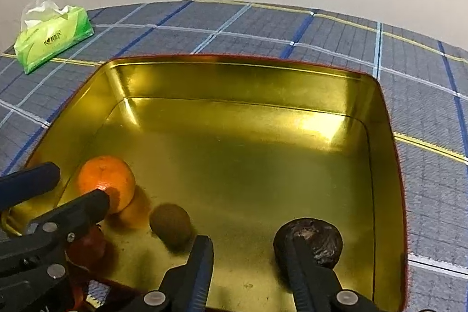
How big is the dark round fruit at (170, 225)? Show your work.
Real size ≈ 2.4 cm
Edge pixels: (158, 237), (186, 211)
Size in the image = √((186 - 158)² + (237 - 211)²) = 38 px
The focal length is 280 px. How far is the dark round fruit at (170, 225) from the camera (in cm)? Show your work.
Distance from the camera = focal length · real size / size in the image = 280 · 2.4 / 38 = 17.7 cm
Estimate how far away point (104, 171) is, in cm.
16.8
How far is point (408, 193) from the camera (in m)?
0.19
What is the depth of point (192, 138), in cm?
22.4
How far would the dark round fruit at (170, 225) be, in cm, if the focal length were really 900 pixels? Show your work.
Distance from the camera = focal length · real size / size in the image = 900 · 2.4 / 38 = 56.8 cm
